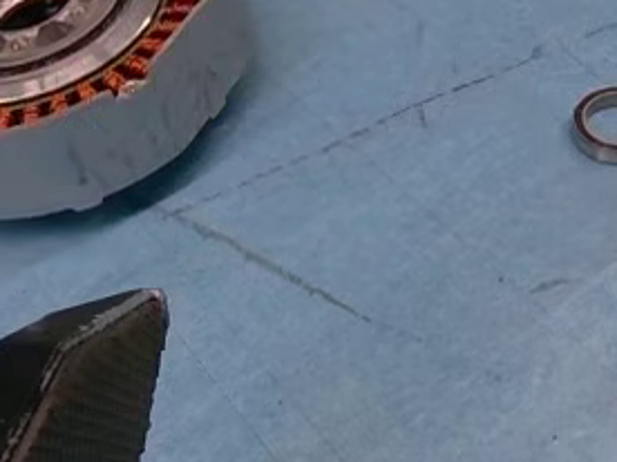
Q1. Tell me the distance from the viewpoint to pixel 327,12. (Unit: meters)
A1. 0.231 meters

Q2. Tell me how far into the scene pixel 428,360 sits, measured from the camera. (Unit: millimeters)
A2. 161 millimeters

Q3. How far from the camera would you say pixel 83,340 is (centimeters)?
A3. 8.6 centimeters

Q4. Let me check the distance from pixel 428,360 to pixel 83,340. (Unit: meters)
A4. 0.088 meters

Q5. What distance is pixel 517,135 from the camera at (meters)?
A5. 0.192 meters

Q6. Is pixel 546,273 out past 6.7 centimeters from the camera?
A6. yes

